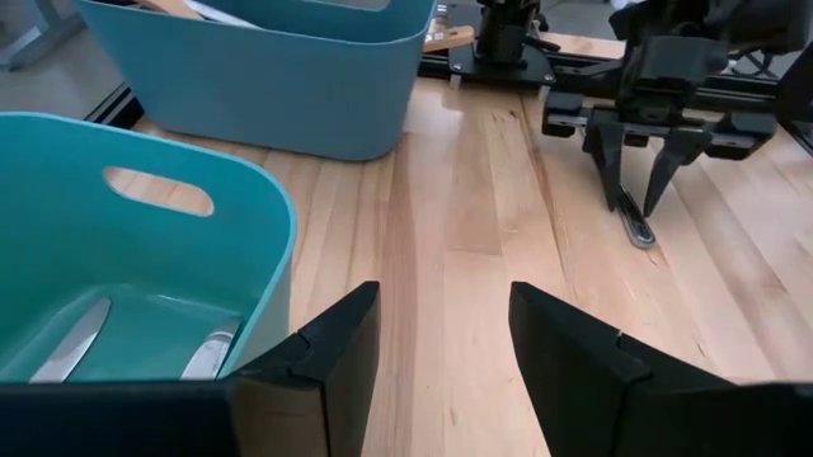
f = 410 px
Prompt: Lateral offset, tool tip to the silver knife at (x=69, y=353)?
A. 20.3 centimetres to the right B. 20.3 centimetres to the left
Response: B

Prompt: left/right + up/down from the gripper axis to the teal bin at (x=297, y=86)
A. 9.5 centimetres to the left, then 5.3 centimetres down B. 9.5 centimetres to the right, then 5.3 centimetres down C. 9.5 centimetres to the left, then 5.3 centimetres up D. 9.5 centimetres to the right, then 5.3 centimetres up
Response: C

Prompt: how far forward must the claw go to be level with the teal bin at (x=297, y=86)
A. 13.1 centimetres B. 23.1 centimetres C. 40.6 centimetres D. 7.4 centimetres
Response: B

